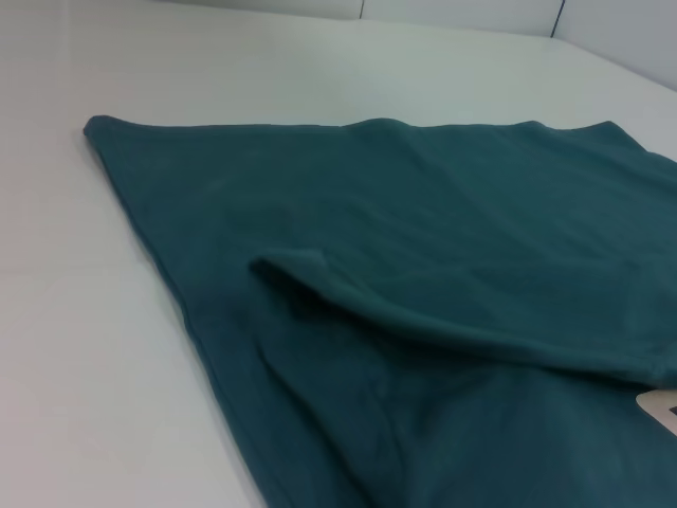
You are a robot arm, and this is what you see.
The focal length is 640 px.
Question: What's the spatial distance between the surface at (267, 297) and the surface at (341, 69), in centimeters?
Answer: 46.2 centimeters

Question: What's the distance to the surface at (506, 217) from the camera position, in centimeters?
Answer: 45.6 centimeters

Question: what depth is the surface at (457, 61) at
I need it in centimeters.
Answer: 84.5 centimeters

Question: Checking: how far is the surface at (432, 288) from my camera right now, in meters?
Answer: 0.357 meters

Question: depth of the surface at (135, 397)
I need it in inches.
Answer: 10.0 inches

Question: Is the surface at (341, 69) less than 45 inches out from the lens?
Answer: yes

